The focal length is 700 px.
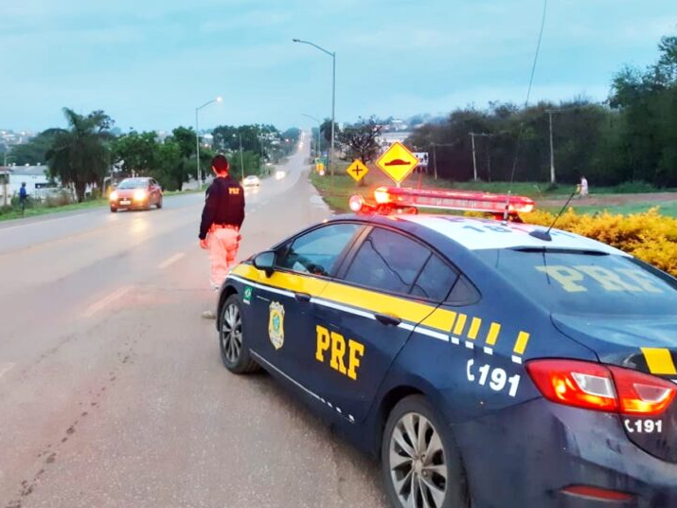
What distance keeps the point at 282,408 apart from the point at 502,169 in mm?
62569

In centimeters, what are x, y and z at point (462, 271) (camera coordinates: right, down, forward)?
(60, 9, 340)

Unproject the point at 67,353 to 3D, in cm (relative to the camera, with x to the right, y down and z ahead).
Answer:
(-256, 94, 661)

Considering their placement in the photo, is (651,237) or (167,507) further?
(651,237)

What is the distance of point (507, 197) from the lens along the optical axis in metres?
5.15

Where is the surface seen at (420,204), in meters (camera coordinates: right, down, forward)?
(0.62, -0.38, 5.30)

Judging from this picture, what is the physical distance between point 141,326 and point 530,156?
2267 inches

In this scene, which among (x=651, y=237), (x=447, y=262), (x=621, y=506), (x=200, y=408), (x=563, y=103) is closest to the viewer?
(x=621, y=506)

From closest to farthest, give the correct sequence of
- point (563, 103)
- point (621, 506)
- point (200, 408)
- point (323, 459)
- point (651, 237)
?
1. point (621, 506)
2. point (323, 459)
3. point (200, 408)
4. point (651, 237)
5. point (563, 103)

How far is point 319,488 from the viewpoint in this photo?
12.7ft

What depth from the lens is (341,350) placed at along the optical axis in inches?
159

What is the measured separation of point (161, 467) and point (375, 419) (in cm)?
137

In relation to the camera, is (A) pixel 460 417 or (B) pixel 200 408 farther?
(B) pixel 200 408

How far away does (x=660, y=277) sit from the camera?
387 centimetres

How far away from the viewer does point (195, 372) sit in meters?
6.06

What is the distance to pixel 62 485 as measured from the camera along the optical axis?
3860 mm

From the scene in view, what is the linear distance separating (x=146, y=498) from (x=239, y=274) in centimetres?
257

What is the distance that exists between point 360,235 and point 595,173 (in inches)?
2257

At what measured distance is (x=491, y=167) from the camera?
219ft

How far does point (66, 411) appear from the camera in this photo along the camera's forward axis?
504 cm

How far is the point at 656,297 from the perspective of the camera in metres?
3.46

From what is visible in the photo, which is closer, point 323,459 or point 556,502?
point 556,502

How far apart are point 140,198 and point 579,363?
101 feet
